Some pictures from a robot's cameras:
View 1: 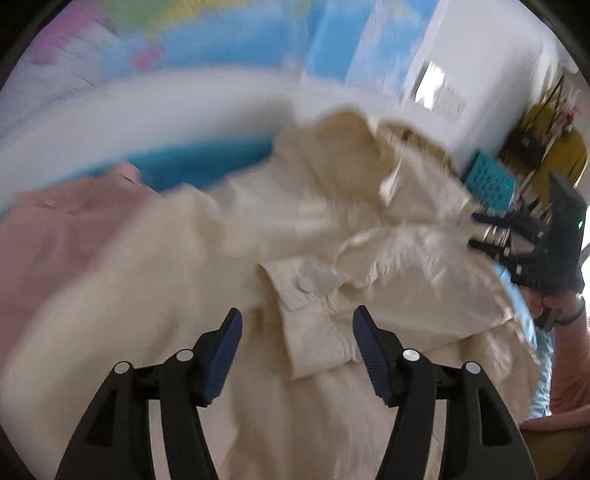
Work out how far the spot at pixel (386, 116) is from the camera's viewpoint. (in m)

0.341

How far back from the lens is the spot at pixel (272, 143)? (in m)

0.292

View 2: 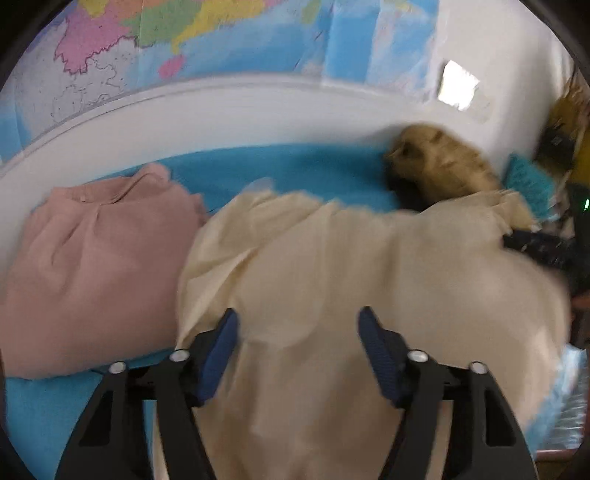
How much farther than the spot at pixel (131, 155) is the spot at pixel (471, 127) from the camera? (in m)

0.137

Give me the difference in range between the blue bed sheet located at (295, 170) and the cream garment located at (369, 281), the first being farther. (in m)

0.182

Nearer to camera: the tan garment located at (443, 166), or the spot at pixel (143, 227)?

spot at pixel (143, 227)

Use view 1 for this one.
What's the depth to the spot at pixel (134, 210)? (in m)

0.151

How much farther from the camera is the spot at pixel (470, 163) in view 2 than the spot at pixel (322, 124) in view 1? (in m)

0.078

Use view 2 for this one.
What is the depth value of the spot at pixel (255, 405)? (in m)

0.089

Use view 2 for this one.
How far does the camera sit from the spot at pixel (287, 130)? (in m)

0.299

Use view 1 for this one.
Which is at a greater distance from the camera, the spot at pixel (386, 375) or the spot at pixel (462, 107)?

spot at pixel (462, 107)

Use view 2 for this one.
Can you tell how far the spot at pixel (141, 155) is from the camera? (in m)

0.244

